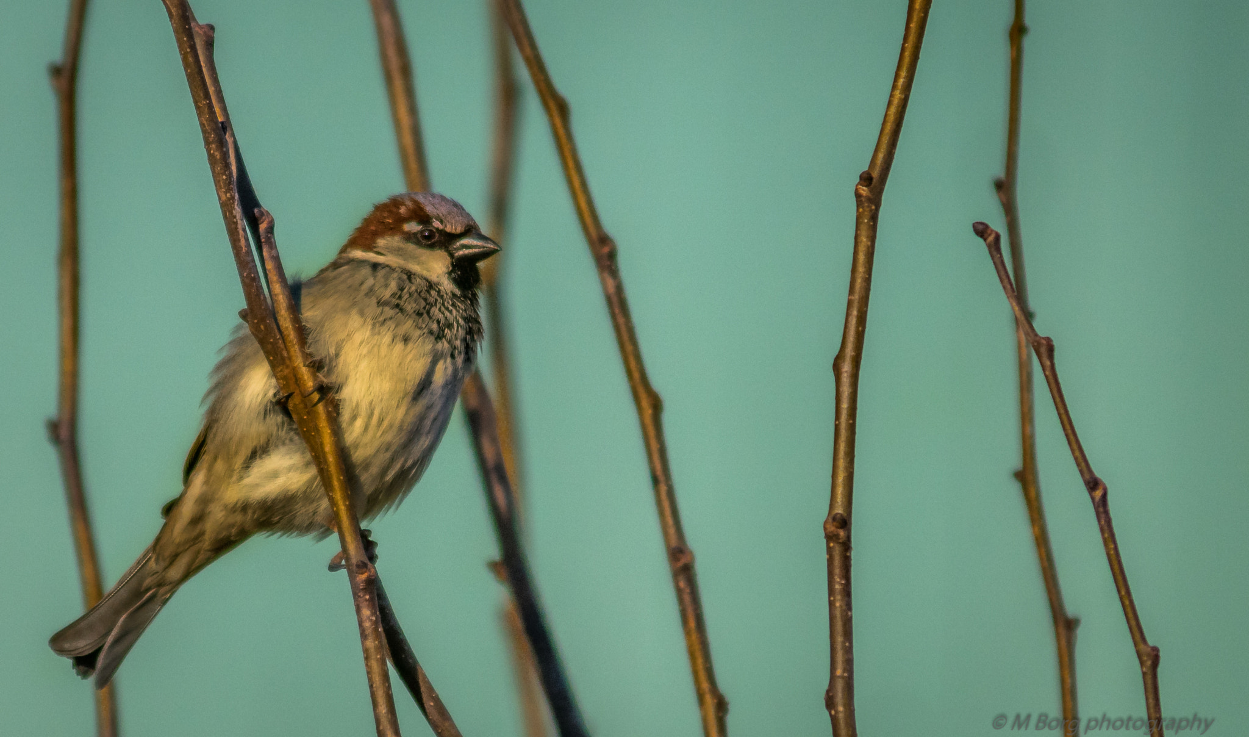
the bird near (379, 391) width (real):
2.1 inches
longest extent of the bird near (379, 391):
5.4 inches
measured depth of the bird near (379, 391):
13.2 inches
